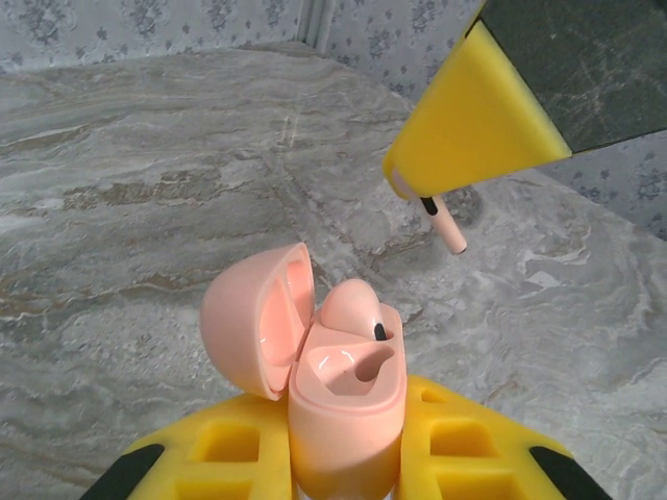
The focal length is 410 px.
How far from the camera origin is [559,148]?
0.077 metres

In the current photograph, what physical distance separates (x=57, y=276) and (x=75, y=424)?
0.096m

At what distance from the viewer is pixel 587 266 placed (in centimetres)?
41.3

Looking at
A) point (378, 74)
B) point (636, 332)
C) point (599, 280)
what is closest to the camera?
point (636, 332)

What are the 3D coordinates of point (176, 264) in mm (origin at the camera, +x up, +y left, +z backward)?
(-9, 105, -276)

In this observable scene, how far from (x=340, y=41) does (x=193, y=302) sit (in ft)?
2.042

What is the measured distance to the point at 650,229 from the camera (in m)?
0.567

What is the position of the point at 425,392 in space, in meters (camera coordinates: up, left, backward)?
(-0.027, -0.018, -0.078)

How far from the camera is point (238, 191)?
34.9 centimetres

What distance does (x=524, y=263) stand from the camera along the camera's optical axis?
0.387m

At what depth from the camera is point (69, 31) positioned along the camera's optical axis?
1.405ft

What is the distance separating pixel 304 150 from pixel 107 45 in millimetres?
270

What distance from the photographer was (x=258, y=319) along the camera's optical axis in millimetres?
62

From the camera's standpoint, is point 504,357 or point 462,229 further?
point 462,229

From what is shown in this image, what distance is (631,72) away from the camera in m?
0.071

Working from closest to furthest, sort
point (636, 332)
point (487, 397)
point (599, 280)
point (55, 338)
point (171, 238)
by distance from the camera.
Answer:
1. point (55, 338)
2. point (487, 397)
3. point (171, 238)
4. point (636, 332)
5. point (599, 280)

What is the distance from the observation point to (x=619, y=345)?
33.7 cm

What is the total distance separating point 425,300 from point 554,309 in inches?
4.92

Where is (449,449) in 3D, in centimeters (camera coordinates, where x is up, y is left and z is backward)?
(-3.4, -2.0, -7.0)

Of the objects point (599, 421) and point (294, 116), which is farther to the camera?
point (294, 116)

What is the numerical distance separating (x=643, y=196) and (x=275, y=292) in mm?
653

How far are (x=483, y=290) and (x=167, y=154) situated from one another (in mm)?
297
